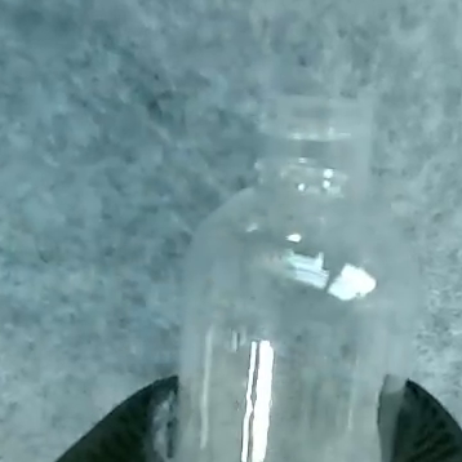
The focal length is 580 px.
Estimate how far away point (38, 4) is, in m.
0.103
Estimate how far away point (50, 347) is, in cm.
12.4
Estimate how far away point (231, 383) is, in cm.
12.2
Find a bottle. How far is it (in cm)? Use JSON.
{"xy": [301, 272], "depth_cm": 11.5}
